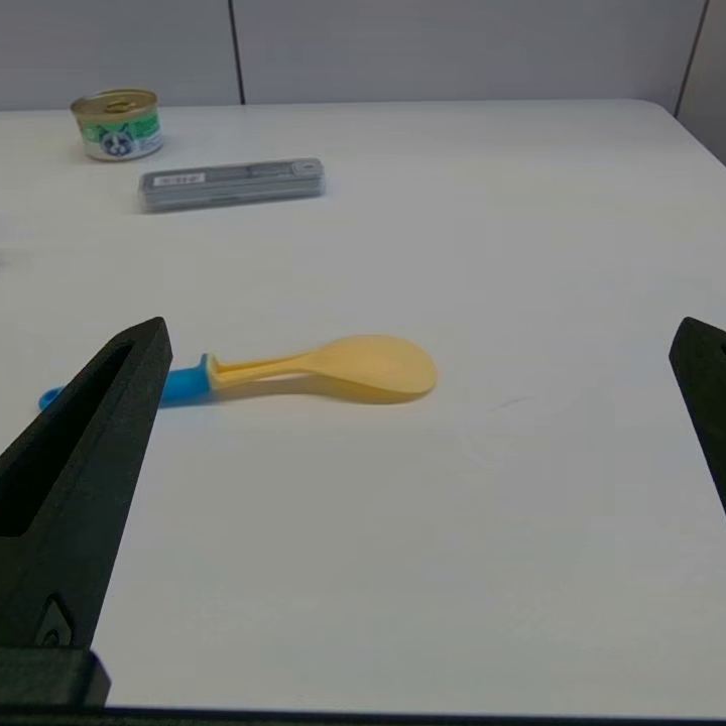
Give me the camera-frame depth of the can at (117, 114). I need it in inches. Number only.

22

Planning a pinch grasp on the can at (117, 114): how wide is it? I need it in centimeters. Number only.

7

